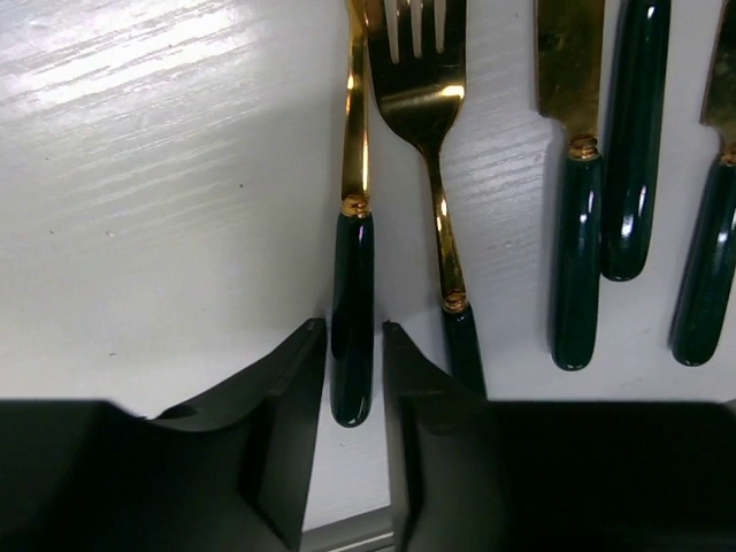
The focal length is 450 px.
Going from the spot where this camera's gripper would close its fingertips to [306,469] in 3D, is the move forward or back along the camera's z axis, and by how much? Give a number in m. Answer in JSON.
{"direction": "back", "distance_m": 0.031}

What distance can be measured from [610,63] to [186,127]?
4.32 inches

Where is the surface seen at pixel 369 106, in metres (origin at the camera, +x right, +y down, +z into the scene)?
(0.000, -0.044, 0.115)

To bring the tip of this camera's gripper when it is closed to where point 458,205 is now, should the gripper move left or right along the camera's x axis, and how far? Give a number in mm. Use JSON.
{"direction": "right", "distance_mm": 32}

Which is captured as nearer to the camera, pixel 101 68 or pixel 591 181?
pixel 101 68

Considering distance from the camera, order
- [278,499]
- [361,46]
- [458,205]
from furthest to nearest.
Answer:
[458,205] > [361,46] > [278,499]

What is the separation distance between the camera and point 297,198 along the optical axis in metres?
0.125

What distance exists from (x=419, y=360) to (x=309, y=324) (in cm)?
4.4

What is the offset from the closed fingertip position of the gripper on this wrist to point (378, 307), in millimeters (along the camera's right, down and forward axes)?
(10, -8, -1)

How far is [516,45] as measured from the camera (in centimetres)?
11.2

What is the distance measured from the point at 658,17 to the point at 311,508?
0.214 m

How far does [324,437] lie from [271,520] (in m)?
0.102

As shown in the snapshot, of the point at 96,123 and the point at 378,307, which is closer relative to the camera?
the point at 96,123

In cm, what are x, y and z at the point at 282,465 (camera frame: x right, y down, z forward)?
(-1.6, 3.6, 8.6)

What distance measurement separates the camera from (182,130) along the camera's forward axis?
112mm

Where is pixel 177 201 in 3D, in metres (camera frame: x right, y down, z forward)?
(-0.051, -0.021, 0.122)

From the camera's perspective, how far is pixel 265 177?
12.1 centimetres

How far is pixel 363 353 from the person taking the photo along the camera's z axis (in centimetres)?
14.5

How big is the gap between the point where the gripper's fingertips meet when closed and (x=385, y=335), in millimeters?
24

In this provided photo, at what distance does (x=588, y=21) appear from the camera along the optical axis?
0.354ft

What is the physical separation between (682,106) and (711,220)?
1.61 inches

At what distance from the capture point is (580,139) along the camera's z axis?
0.122 m

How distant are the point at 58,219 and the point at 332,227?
74 mm

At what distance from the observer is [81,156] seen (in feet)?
0.369

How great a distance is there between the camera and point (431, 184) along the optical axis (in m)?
0.125

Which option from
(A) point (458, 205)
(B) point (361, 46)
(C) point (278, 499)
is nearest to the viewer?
(C) point (278, 499)

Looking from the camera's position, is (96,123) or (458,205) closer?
(96,123)
